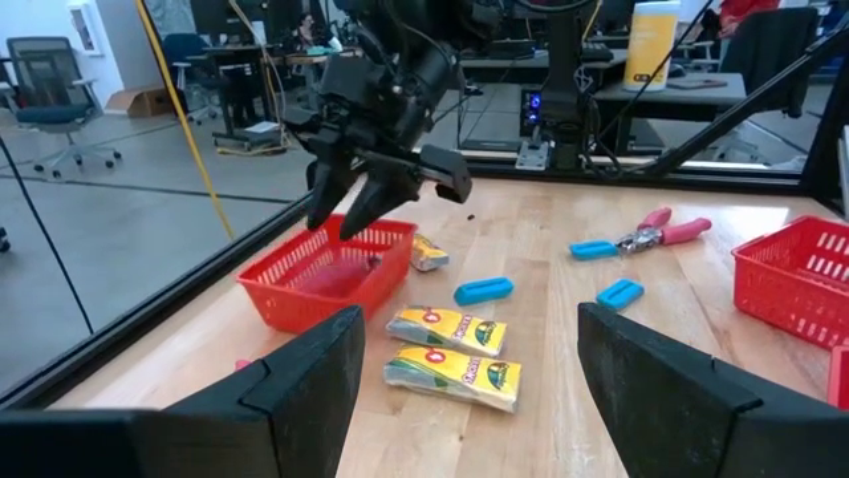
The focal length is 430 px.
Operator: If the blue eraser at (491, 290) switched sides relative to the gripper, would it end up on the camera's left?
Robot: Yes.
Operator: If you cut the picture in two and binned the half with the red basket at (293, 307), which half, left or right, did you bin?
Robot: Left.
